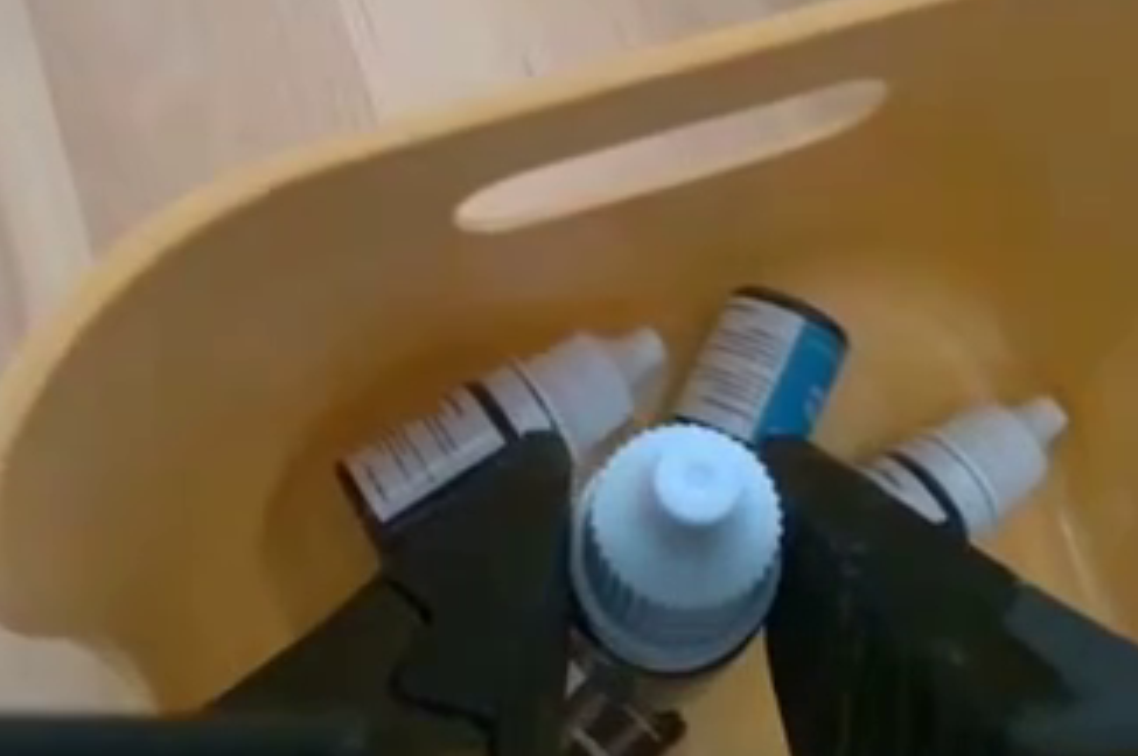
> Hey, how wide's the white cap @ (677,540) (centimeters)? Leave out the unit.
1.5
> What is the distance between the camera and the white-capped vial @ (569,390) (centimeters)? Leave out the unit.
15.5
> The white cap @ (677,540) or the orange bin: which one is farther away from the camera?
orange bin
